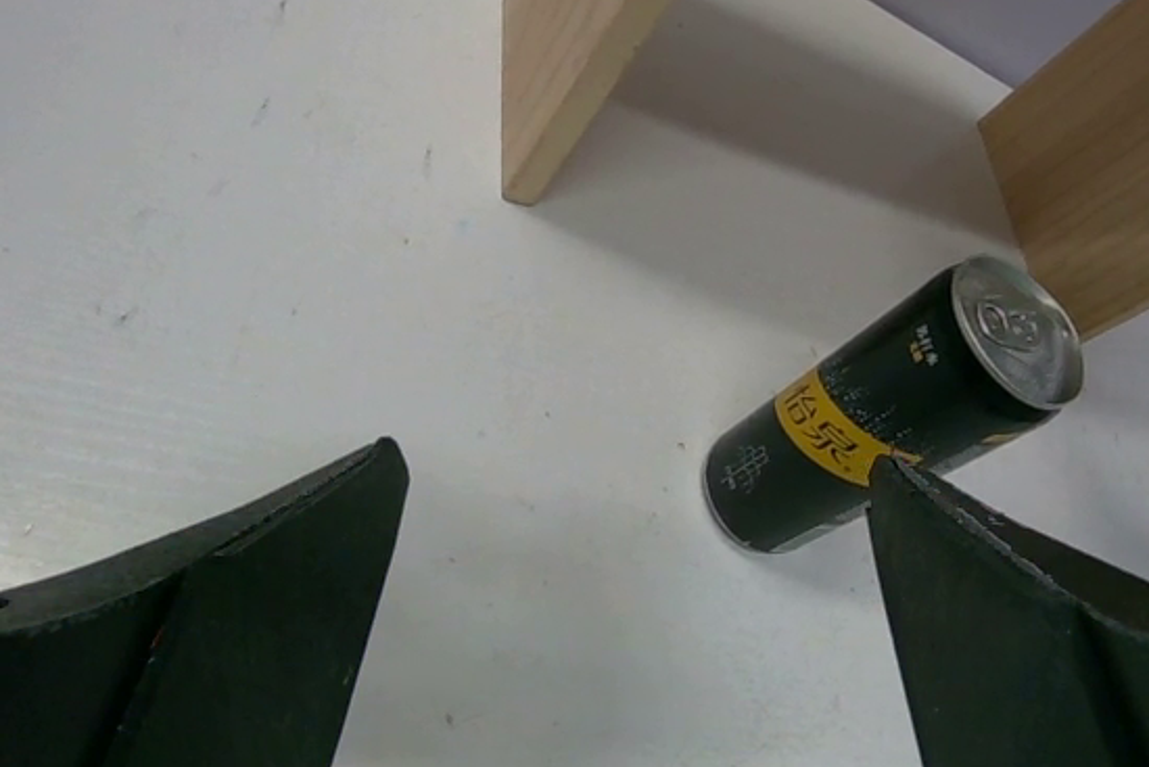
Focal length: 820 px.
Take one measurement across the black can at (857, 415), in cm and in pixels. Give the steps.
True size ≈ 15.0 cm
Opposite edges: (705, 492), (1063, 311)
Size in the image = √((1063 − 705)² + (492 − 311)²) = 401 px
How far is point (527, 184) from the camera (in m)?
0.349
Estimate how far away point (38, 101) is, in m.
0.272
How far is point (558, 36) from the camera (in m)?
0.320
